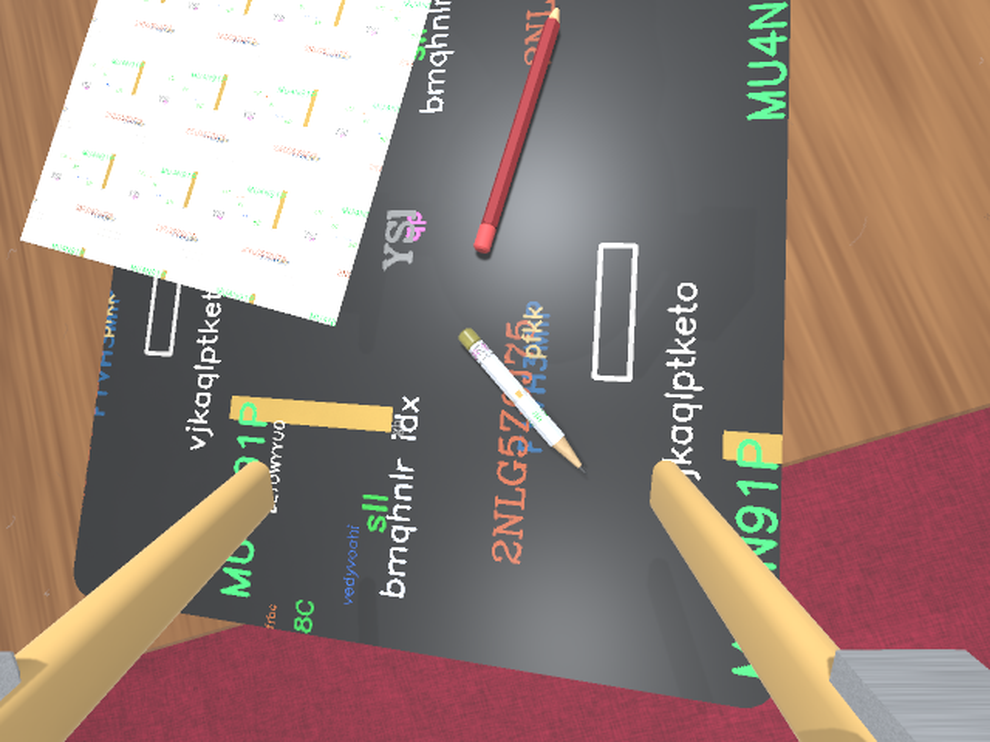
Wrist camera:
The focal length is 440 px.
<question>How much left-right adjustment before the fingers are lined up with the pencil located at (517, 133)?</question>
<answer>20 mm right.</answer>
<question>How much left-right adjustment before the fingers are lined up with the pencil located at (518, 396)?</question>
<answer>20 mm right.</answer>
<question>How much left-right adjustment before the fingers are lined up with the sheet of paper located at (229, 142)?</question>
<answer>136 mm left.</answer>
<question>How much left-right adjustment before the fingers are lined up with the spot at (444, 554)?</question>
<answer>14 mm left.</answer>
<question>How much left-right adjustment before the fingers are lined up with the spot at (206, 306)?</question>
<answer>145 mm left.</answer>
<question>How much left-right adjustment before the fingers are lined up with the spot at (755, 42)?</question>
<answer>128 mm right.</answer>
